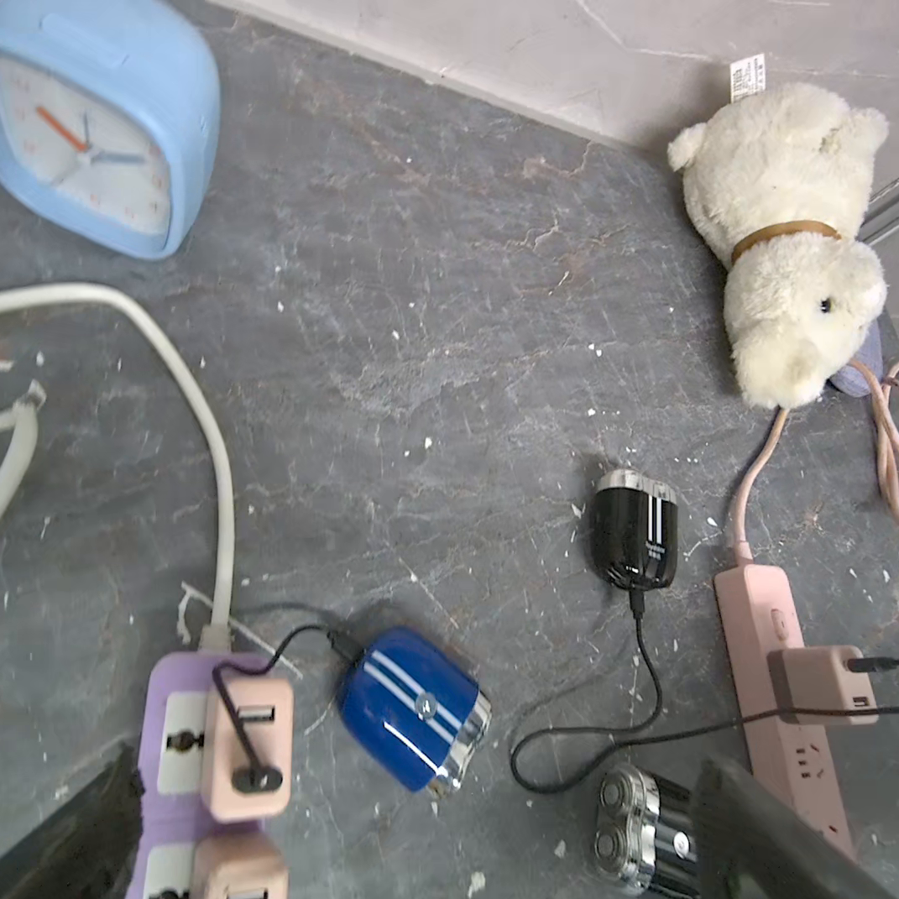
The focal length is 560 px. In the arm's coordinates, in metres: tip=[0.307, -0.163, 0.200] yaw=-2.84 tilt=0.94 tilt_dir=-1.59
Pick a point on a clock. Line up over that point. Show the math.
Clock: at (89, 122)
Where the gripper would land: (283, 770)
Offset right in the picture ≈ -0.106 m
Offset up in the picture ≈ 0.241 m
Picture right, in the arm's axes = (cos(yaw), sin(yaw)) = (cos(-2.84), sin(-2.84)) = (-0.955, -0.297)
Picture up, in the arm's axes = (-sin(yaw), cos(yaw)) = (0.297, -0.955)
Move = offset right * picture right + offset up * picture up = -0.106 * (-0.955, -0.297) + 0.241 * (0.297, -0.955) = (0.173, -0.199) m
Goal = tip + move = (0.307, -0.163) + (0.173, -0.199) = (0.480, -0.362) m
Distance to move = sqrt(0.173^2 + (-0.199)^2) = 0.264 m
Lined up before the move (within 0.02 m)? 0.264 >= 0.02, so no
